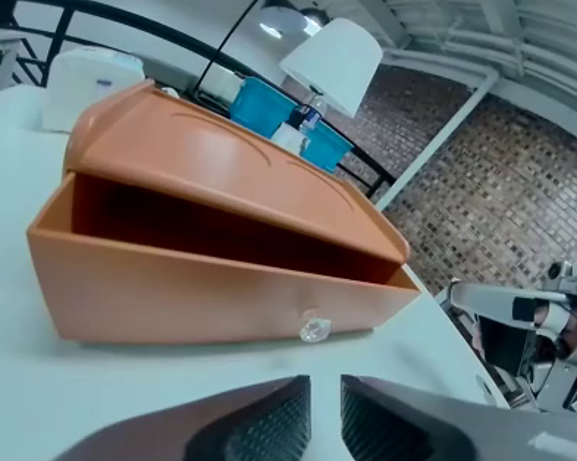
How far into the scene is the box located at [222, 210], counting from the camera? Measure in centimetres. Approximately 10.2 cm.
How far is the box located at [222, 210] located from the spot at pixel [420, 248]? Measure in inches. Approximately 88.7 in.
